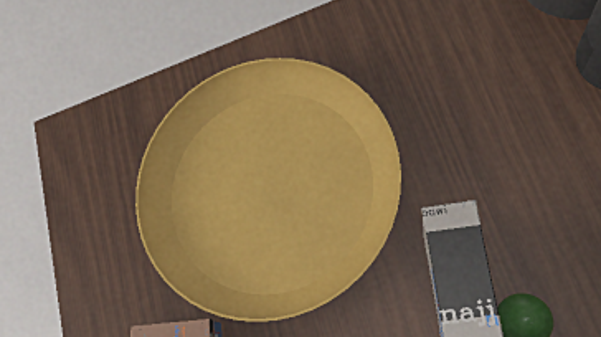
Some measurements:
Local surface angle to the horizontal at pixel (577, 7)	90 degrees
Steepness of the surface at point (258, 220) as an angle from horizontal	0 degrees
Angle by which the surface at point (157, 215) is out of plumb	49 degrees
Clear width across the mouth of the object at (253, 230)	23.3 centimeters
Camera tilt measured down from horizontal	67 degrees
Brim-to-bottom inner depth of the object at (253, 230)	2.4 centimeters
